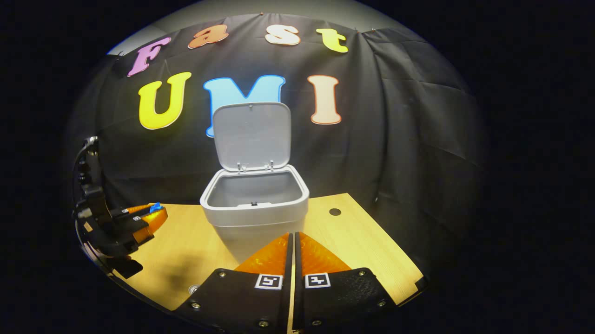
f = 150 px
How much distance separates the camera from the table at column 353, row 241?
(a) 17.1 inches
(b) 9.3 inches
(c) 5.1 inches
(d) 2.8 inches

a

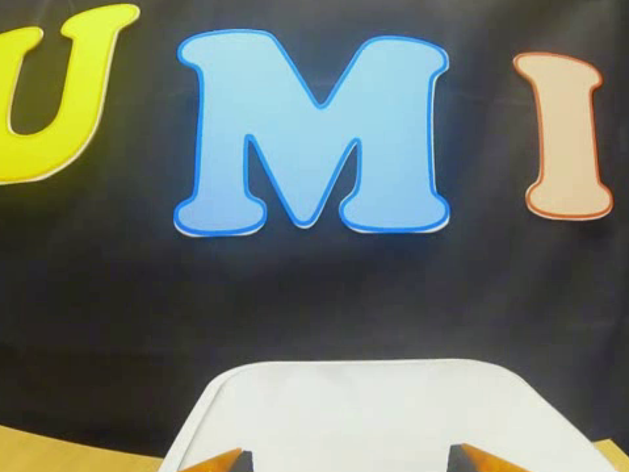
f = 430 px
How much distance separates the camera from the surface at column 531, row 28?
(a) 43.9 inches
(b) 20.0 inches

b

